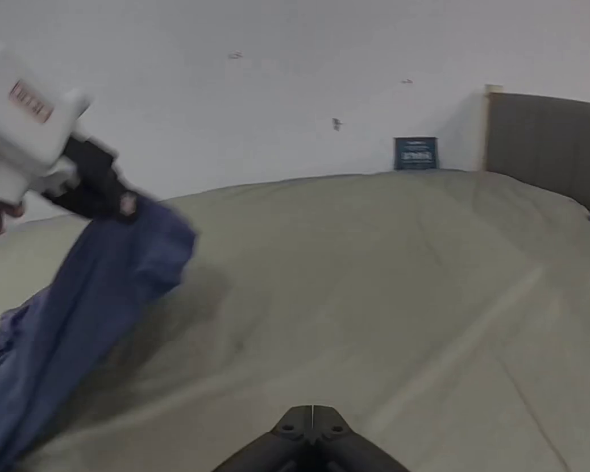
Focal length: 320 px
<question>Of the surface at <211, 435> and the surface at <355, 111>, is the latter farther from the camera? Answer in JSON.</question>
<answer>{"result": true}</answer>
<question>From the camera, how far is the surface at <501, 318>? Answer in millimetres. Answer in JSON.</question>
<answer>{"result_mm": 357}</answer>
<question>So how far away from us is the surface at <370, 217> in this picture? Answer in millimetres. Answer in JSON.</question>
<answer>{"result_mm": 706}</answer>
